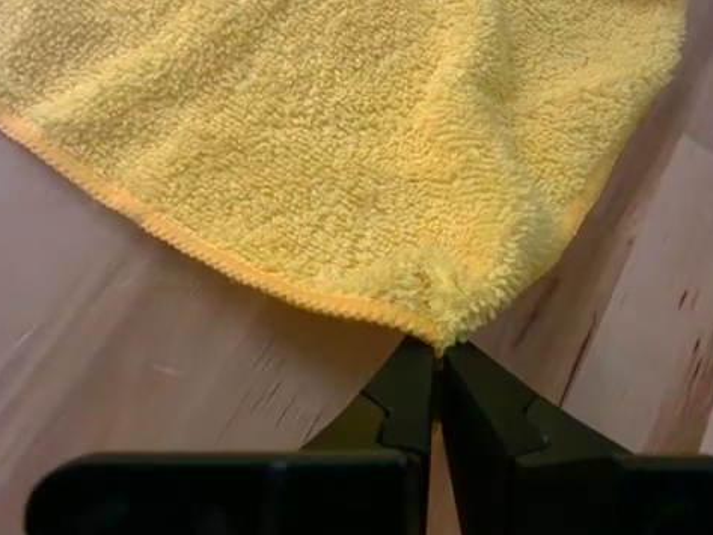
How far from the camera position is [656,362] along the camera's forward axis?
0.140m

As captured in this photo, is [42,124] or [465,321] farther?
[42,124]

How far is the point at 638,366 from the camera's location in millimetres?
139

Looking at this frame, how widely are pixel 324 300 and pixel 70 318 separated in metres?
0.065

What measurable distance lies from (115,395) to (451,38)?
132 millimetres

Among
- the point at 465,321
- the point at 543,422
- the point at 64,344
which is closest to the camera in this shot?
the point at 543,422

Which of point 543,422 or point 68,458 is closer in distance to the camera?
point 543,422

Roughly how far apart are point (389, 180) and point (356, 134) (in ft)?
0.053

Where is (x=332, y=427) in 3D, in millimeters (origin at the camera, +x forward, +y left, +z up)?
(64, 3, -21)

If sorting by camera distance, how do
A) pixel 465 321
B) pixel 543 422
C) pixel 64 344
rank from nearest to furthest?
pixel 543 422 → pixel 465 321 → pixel 64 344

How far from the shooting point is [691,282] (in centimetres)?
14.8

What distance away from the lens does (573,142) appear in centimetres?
13.5

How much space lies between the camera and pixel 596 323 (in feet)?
0.464

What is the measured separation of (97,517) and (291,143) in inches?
4.32

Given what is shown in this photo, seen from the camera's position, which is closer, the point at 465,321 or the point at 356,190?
the point at 465,321

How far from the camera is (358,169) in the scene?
132 millimetres

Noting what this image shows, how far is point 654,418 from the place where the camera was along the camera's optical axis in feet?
0.447

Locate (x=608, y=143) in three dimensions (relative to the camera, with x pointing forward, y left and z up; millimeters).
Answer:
(136, -73, 36)

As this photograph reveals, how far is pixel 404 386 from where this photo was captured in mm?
76

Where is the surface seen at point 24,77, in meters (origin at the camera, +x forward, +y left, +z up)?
(0.138, 0.088, 0.051)

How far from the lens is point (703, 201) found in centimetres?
15.5

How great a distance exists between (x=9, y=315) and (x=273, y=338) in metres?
0.064

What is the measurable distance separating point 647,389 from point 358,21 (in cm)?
13.8
